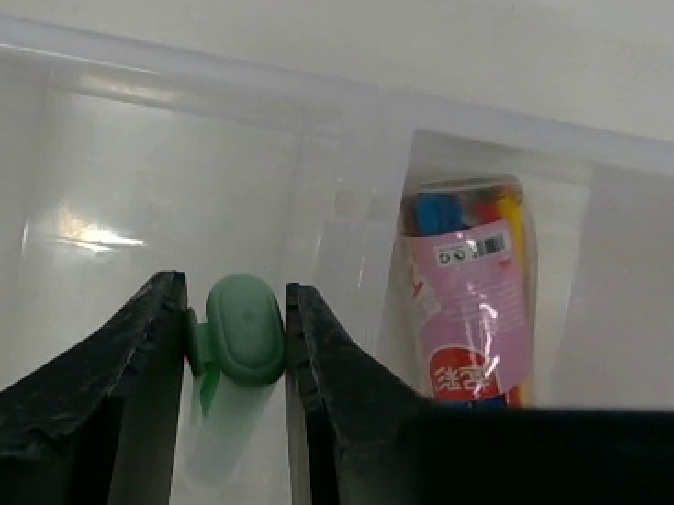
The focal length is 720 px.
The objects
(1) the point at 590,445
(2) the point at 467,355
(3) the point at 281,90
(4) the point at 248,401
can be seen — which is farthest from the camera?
(2) the point at 467,355

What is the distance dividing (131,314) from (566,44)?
237mm

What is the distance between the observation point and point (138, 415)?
93 mm

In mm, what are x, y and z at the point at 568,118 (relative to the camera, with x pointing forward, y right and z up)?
(299, 93, 54)

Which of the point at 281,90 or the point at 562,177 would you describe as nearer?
the point at 281,90

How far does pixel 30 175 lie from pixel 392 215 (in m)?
0.14

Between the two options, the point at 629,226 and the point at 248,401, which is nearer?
the point at 248,401

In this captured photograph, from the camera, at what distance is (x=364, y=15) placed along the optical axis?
0.916 feet

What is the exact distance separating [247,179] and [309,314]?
16.2 cm

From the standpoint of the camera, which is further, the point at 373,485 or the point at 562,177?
the point at 562,177

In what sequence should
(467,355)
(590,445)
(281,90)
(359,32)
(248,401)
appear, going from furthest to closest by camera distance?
(359,32) > (467,355) > (281,90) > (248,401) > (590,445)

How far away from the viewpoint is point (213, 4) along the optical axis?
0.27m

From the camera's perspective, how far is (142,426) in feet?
0.32

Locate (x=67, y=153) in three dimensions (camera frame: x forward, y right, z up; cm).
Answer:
(26.2, -10.2, 3.7)

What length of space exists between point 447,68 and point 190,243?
0.12 metres

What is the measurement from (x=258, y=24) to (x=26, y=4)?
0.286 ft

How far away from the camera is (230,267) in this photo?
27.8 cm

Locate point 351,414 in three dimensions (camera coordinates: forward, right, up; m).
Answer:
(0.081, 0.001, -0.018)

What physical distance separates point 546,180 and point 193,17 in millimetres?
153

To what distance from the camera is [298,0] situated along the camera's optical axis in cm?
27.4

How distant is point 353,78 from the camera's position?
0.28 m

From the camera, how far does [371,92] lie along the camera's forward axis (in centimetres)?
20.6

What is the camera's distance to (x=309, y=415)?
0.08m
